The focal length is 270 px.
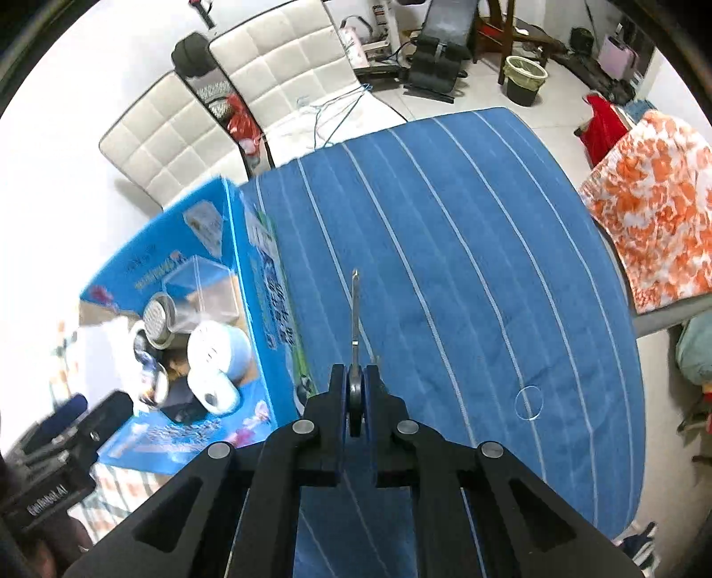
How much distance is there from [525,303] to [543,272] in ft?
0.165

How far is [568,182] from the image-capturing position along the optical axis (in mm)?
298

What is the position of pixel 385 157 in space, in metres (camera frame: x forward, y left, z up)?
(0.370, -0.049, 0.219)

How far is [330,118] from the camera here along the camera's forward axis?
80.0cm

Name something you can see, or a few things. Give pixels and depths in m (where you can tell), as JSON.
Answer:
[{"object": "thin key-like blade", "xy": [355, 311]}, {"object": "striped worktop", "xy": [467, 231], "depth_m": 0.322}]

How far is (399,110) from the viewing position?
1255mm

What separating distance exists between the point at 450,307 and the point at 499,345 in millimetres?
77

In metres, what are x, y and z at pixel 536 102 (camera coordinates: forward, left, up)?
(1.086, -1.172, 1.272)

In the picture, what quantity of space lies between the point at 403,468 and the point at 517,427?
286 millimetres

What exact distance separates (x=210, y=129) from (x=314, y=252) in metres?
0.767

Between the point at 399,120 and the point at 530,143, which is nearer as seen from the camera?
the point at 530,143

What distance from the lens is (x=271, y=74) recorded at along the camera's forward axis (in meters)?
0.626

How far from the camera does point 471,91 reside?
3.926 feet

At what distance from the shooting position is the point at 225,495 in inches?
2.13

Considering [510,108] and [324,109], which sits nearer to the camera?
[324,109]

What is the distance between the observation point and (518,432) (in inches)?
10.16

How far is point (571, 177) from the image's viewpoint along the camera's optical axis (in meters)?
0.963

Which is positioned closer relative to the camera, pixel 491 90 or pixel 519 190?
pixel 519 190
